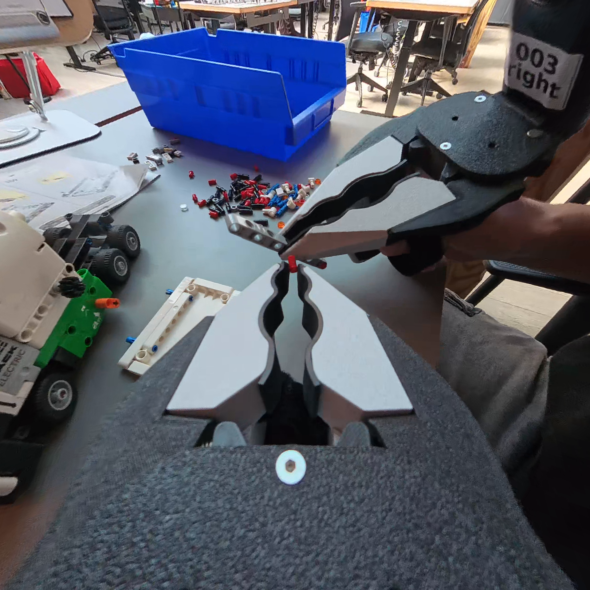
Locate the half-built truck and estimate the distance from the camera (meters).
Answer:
[41,322], 0.141 meters

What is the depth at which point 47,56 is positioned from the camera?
3.583 m

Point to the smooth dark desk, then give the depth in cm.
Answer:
(178, 249), 25.2 cm

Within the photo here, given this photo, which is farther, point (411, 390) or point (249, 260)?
point (249, 260)

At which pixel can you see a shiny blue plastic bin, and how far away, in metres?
(233, 92), 0.317 metres

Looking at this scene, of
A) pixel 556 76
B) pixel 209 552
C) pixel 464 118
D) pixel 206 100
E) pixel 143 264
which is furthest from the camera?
pixel 206 100

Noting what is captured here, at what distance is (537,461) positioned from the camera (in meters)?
0.217

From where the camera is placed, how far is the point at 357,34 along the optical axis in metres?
2.437

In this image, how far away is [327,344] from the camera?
3.31 inches

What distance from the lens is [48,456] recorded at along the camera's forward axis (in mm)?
145

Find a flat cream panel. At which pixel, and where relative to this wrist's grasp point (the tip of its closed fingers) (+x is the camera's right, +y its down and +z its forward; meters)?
[174, 322], offset (-0.097, 0.036, 0.045)

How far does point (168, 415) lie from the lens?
6.3 cm

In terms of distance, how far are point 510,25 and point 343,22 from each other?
10.671ft

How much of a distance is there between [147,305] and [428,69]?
3500 millimetres

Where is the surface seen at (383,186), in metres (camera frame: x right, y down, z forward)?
(0.057, -0.070, 0.160)

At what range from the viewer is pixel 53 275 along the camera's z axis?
5.88 inches

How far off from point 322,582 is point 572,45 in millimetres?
195

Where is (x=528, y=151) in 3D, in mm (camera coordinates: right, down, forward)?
(122, -75, 129)

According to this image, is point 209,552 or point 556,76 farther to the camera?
point 556,76

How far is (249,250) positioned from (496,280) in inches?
25.07

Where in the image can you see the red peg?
[292, 264]

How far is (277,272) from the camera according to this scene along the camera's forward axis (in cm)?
12.3
